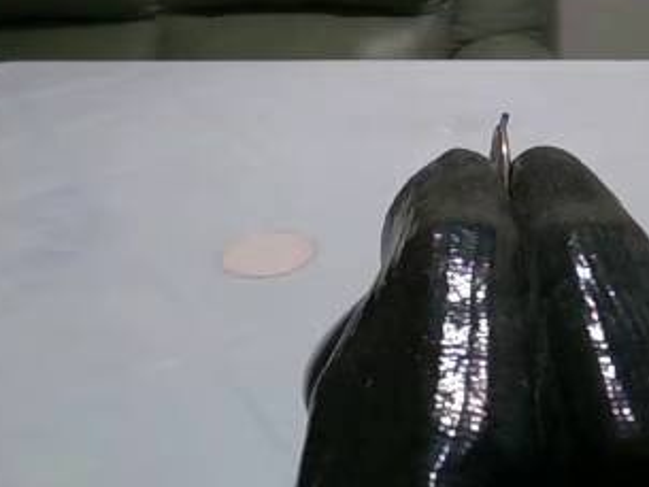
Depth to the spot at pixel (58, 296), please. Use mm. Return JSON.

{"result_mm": 434}

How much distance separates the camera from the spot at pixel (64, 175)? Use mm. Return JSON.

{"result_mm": 588}

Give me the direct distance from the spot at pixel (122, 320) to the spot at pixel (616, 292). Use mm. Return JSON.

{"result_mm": 362}

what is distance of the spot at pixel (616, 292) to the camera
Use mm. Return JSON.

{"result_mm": 65}

